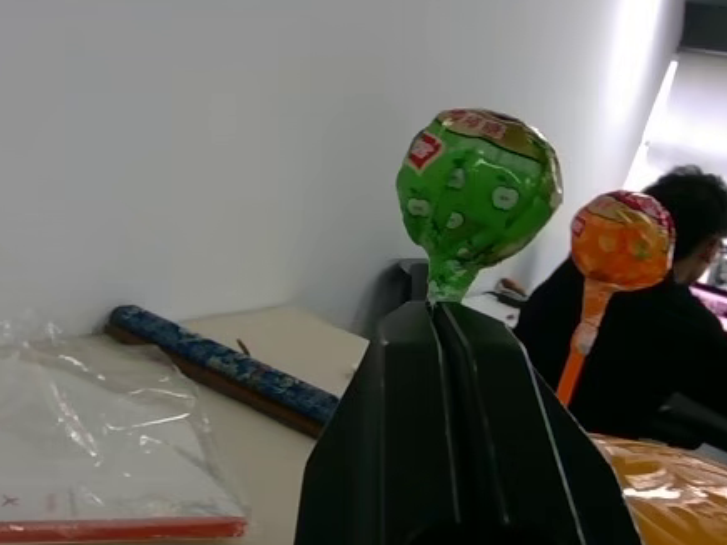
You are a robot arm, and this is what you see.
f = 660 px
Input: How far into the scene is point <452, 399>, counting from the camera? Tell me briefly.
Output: The camera is separated from point <452, 399> by 70 mm.
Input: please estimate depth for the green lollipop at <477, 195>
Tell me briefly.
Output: The camera is separated from the green lollipop at <477, 195> by 119 mm.
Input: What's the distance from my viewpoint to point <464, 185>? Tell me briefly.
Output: Point <464, 185> sits 118 mm from the camera.
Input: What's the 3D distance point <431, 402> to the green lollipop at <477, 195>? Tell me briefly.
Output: The estimated distance from the green lollipop at <477, 195> to point <431, 402> is 60 mm.
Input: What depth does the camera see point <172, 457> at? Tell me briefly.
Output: From where the picture was taken, point <172, 457> is about 481 mm away.
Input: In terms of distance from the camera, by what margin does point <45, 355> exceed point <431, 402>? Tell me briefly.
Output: Depth-wise, point <45, 355> exceeds point <431, 402> by 526 mm.
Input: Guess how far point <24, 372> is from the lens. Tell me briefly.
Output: From the lens, point <24, 372> is about 527 mm away.
